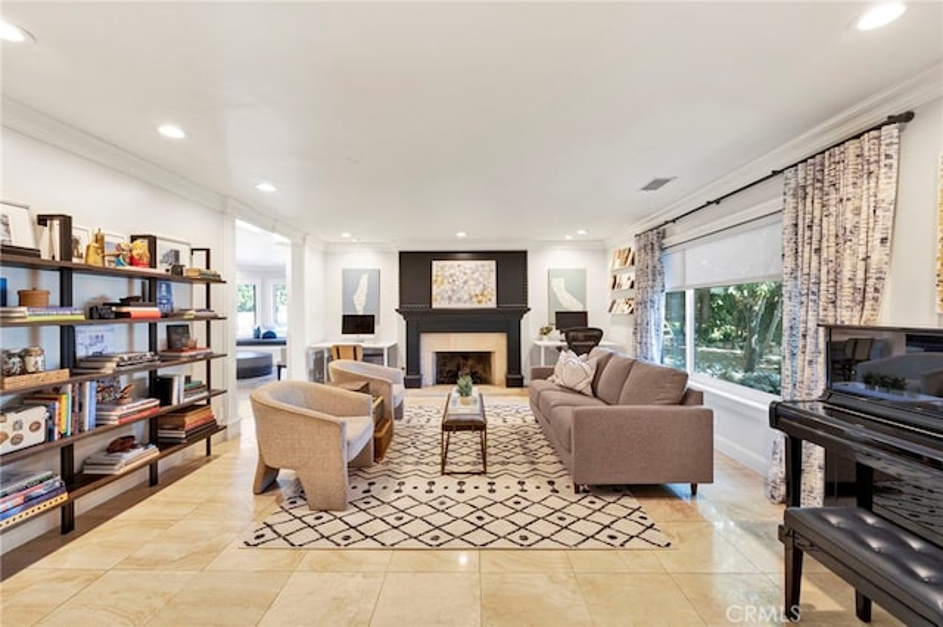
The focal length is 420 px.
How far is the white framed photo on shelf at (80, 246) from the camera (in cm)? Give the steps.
Edges: (83, 226), (77, 261)
Physical size ~ 24.3 cm
Size in pixels = sqrt((83 - 77)**2 + (261 - 226)**2) = 36 px
Depth = focal length * physical size / size in pixels = 420 * 24.3 / 36 = 283.5 cm
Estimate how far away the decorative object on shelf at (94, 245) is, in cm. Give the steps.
Edges: (97, 229), (97, 266)
Physical size ~ 24.5 cm
Size in pixels = 266 - 229 = 37 px
Depth = focal length * physical size / size in pixels = 420 * 24.5 / 37 = 278.1 cm
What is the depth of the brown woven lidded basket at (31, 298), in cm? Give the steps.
Edges: (17, 297), (49, 297)
Physical size ~ 18.5 cm
Size in pixels = 49 - 17 = 32 px
Depth = focal length * physical size / size in pixels = 420 * 18.5 / 32 = 242.8 cm
